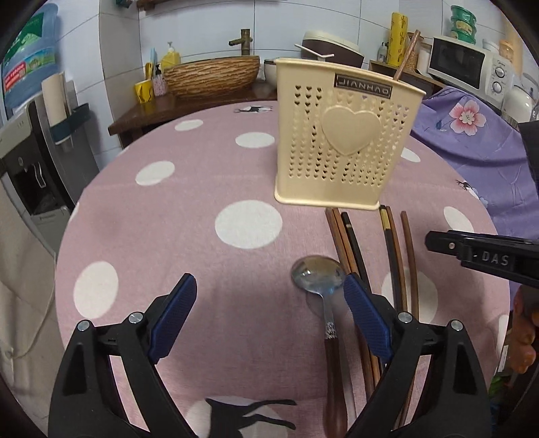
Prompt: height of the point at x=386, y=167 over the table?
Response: Its height is 6.2 centimeters.

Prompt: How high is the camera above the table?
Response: It's 16.1 centimeters up.

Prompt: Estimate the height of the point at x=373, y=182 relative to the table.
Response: It's 4.0 centimeters up.

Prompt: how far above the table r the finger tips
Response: I'd estimate 4.3 centimeters.

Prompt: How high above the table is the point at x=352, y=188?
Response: It's 2.9 centimeters up.

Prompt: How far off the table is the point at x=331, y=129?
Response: It's 9.5 centimeters up.

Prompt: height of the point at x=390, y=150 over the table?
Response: It's 8.3 centimeters up.

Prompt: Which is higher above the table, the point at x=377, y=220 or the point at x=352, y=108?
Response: It's the point at x=352, y=108.

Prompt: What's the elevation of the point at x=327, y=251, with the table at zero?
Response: Its height is 0.0 centimeters.

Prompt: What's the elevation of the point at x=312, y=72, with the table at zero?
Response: It's 14.5 centimeters up.

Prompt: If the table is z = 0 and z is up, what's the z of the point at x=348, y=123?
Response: Its height is 10.4 centimeters.

